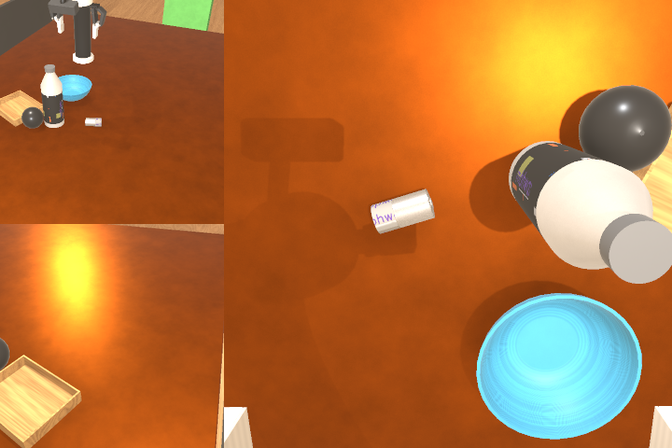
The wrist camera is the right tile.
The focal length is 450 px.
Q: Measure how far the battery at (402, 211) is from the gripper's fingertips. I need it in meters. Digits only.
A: 0.284
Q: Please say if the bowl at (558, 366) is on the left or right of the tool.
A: right
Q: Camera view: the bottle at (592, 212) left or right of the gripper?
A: right
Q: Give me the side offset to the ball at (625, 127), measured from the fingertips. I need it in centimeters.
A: right 12.7
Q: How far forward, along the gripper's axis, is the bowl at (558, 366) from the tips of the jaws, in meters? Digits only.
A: 0.304
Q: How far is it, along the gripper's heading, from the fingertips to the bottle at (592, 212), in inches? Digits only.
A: 5.5
